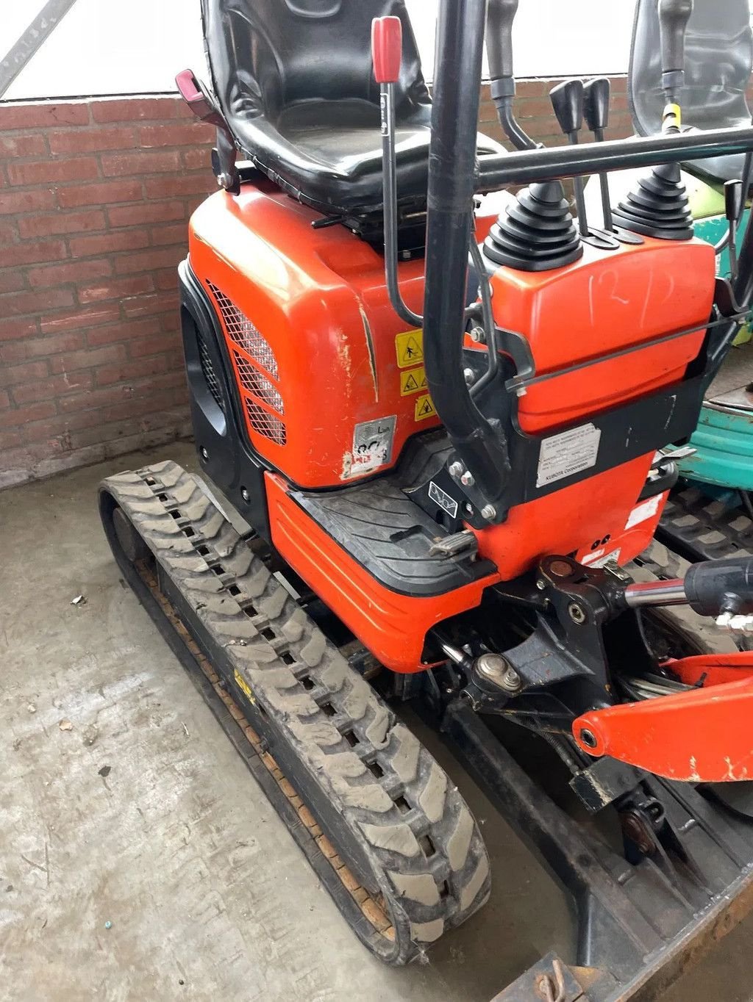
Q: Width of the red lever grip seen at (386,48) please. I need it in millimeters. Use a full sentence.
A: Width-wise, the red lever grip seen at (386,48) comes in at 37 millimeters.
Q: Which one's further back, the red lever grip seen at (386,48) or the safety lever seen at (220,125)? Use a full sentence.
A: Between the red lever grip seen at (386,48) and the safety lever seen at (220,125), the object deeper in the scene is the safety lever.
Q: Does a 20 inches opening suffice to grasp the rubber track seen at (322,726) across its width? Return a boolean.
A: True
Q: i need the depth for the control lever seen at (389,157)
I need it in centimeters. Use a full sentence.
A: Along the camera's viewing axis, the control lever seen at (389,157) is 128.2 centimeters out.
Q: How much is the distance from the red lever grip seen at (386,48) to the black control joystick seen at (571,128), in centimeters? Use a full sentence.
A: The segment joining the red lever grip seen at (386,48) and the black control joystick seen at (571,128) has a length of 31.5 centimeters.
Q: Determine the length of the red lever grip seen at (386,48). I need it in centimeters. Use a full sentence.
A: In real life, the red lever grip seen at (386,48) is about 7.7 centimeters long.
